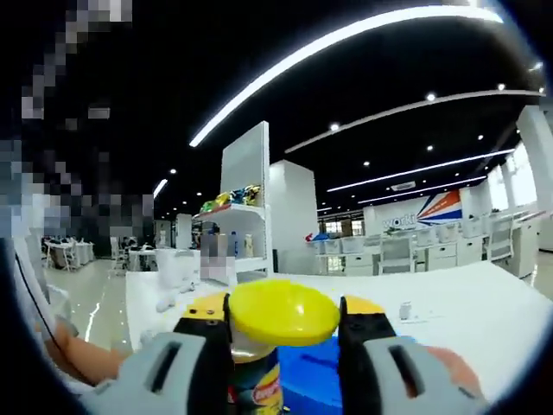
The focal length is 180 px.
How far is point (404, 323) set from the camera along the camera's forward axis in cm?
35.9

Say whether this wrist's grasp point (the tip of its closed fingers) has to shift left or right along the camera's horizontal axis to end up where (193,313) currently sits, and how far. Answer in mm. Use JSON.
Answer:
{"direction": "left", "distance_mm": 59}

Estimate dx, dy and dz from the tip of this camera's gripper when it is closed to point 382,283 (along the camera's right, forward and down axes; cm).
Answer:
(50.2, 68.5, 34.7)

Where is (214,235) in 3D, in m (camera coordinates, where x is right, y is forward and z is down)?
(-0.536, 1.285, 0.210)

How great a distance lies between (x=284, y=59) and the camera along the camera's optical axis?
4.158 ft

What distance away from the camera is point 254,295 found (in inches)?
3.83

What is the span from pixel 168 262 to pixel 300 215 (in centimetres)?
267.4

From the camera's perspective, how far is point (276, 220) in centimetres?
313.6

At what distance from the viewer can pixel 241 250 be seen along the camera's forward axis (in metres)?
1.391

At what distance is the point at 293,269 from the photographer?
8.679ft

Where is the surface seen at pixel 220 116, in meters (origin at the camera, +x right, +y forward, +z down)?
(-0.815, 1.966, -1.144)

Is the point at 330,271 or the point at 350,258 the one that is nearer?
the point at 350,258

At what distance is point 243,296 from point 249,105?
277.4cm

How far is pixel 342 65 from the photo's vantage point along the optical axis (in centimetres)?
163.0

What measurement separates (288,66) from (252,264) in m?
1.774

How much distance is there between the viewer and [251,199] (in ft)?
4.549

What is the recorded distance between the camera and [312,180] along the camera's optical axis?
158.09 inches

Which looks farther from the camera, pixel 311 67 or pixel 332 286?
pixel 311 67

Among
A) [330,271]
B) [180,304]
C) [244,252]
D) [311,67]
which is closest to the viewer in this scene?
[180,304]

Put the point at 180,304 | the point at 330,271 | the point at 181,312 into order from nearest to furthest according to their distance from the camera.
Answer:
1. the point at 181,312
2. the point at 180,304
3. the point at 330,271

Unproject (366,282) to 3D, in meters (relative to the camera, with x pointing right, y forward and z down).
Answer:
(0.457, 0.895, 0.422)

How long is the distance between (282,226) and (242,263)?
6.231 feet

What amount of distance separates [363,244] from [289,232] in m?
1.228

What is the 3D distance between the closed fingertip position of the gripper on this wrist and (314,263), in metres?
2.841

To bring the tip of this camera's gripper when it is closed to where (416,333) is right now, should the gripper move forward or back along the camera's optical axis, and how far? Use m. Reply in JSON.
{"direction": "forward", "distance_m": 0.162}

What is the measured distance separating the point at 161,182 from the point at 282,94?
3750mm

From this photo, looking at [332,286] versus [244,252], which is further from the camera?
[244,252]
